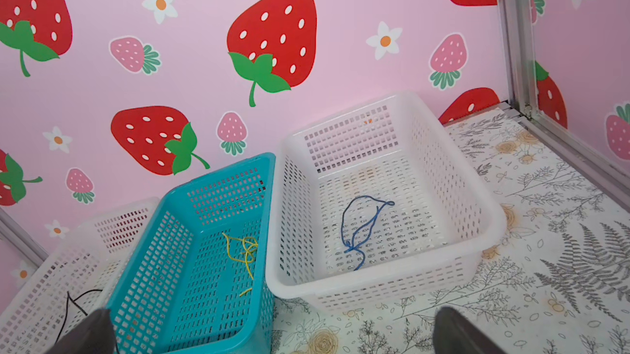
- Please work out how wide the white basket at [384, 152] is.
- 26.2 cm
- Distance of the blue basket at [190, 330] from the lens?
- 51.0 cm
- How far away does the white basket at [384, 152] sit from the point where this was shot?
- 62.5 cm
